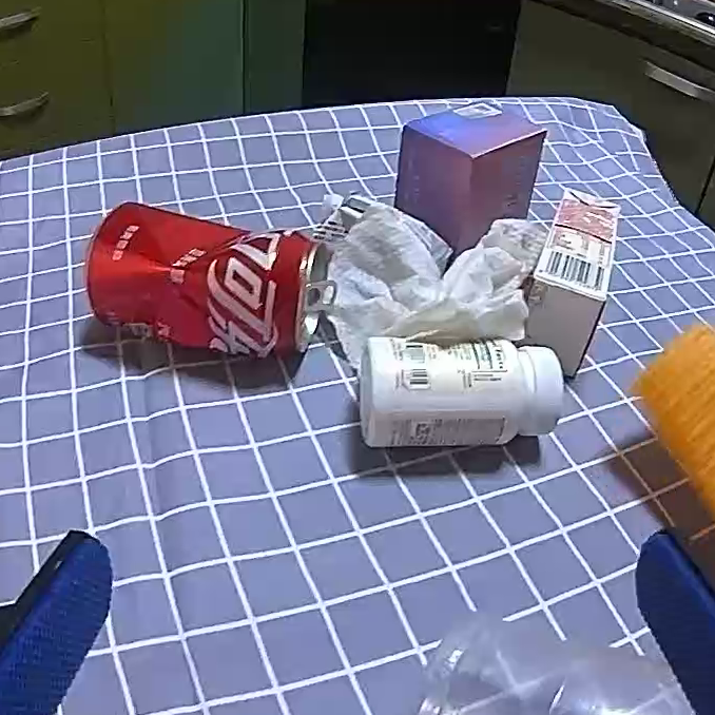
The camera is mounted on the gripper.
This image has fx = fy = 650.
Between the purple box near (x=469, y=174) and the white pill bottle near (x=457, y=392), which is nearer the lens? The white pill bottle
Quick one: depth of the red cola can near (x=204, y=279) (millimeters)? Roughly 285 mm
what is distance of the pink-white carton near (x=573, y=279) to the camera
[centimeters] Roughly 30.4 cm
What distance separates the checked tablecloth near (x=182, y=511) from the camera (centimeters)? Roughly 25.3 cm
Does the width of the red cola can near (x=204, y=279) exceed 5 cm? Yes
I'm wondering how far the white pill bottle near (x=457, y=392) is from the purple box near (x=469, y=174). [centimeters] Roughly 14.8 cm
